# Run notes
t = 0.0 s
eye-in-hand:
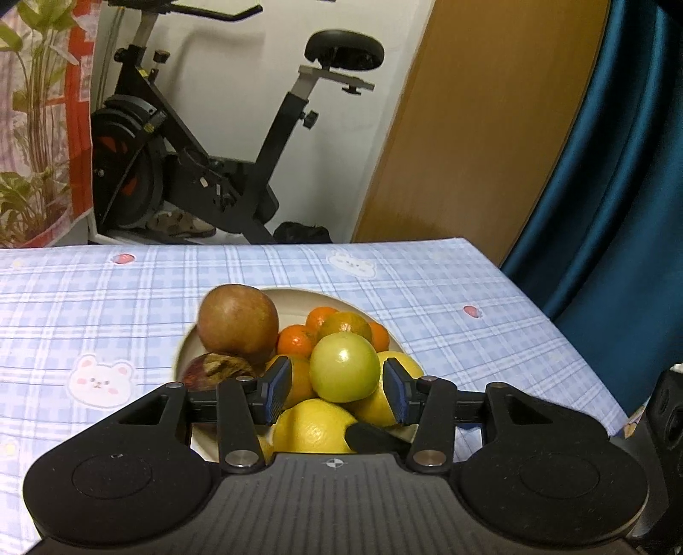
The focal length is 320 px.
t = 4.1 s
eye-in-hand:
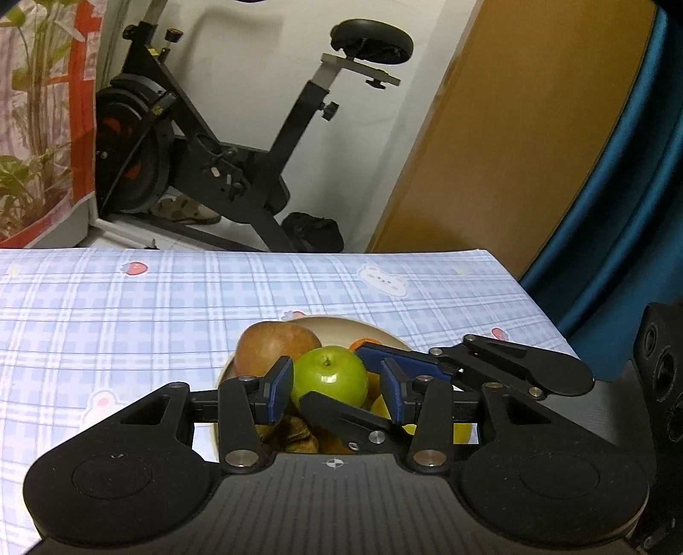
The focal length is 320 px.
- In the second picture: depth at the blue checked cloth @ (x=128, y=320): 8.9 inches
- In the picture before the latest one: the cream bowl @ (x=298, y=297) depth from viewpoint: 11.5 inches
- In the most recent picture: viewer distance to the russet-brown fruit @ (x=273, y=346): 7.2 inches
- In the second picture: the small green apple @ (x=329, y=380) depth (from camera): 5.9 inches
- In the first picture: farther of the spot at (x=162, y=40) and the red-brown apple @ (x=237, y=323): the spot at (x=162, y=40)
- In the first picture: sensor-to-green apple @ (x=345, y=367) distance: 7.0 inches
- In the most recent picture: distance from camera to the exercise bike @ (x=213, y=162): 24.6 inches
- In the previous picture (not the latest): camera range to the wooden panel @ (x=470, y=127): 17.4 inches
